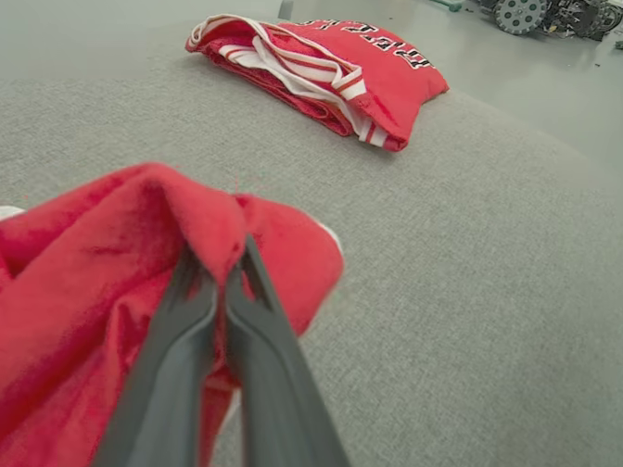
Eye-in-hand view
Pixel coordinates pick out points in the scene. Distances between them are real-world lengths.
[INFO] the point at [345, 134] / the point at [550, 5] distance: 312.1 centimetres
[INFO] the point at [386, 240] z-depth: 26.8 centimetres
[INFO] closer to viewer the point at [345, 134] vs the point at [550, 5]: the point at [345, 134]
